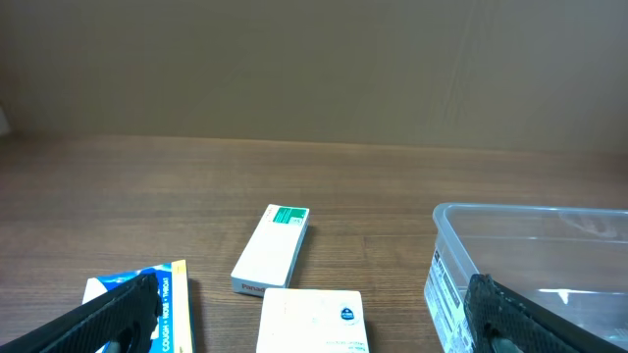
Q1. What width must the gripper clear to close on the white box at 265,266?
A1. about 53 millimeters

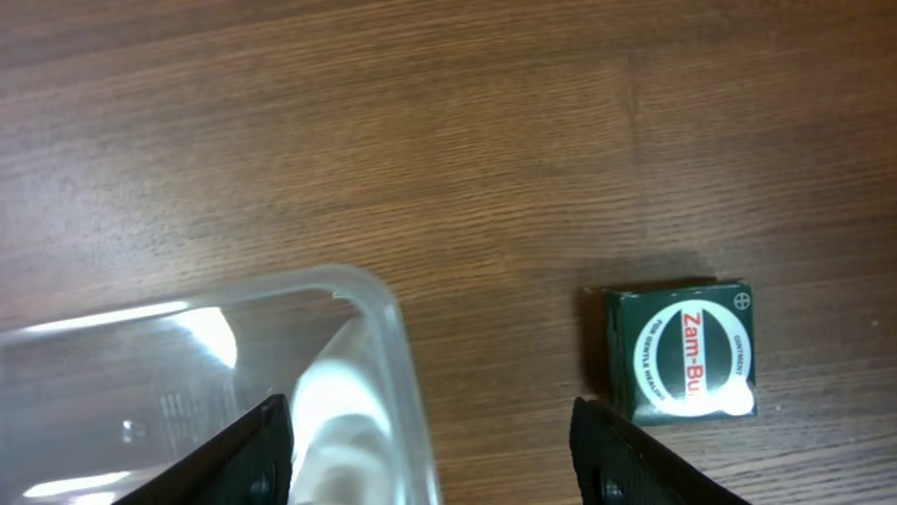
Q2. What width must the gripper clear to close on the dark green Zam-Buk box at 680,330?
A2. about 64 millimeters

